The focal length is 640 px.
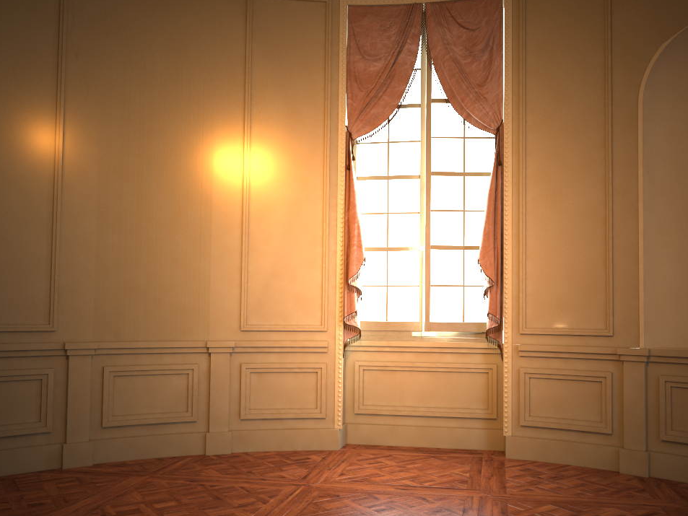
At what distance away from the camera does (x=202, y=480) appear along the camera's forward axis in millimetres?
4229

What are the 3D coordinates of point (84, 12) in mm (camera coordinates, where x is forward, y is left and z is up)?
(4964, 1913, 1814)

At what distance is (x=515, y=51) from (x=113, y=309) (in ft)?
12.2

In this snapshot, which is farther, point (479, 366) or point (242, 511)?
point (479, 366)

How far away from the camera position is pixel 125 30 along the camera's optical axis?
5103 mm

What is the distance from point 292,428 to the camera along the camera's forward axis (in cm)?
520

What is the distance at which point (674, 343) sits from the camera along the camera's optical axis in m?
4.52

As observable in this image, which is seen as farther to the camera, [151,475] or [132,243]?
[132,243]

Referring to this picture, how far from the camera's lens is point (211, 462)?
475cm

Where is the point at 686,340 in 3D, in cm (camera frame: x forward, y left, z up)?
(452, -251, -60)

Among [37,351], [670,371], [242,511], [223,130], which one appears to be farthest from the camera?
[223,130]

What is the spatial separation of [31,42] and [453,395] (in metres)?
4.14

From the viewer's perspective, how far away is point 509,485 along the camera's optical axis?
4066mm

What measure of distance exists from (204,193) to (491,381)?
2.79m

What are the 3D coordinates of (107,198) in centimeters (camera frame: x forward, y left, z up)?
(494, 176, 44)

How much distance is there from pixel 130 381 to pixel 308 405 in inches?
54.6

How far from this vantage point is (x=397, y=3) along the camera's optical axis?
5.48m

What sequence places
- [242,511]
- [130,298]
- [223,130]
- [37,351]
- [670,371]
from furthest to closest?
[223,130] > [130,298] > [37,351] > [670,371] > [242,511]

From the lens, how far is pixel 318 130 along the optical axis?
17.8ft

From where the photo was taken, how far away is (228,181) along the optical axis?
5.29m

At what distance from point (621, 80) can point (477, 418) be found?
2.86 metres

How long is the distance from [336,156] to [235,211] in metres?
0.95

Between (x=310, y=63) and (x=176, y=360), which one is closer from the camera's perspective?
(x=176, y=360)
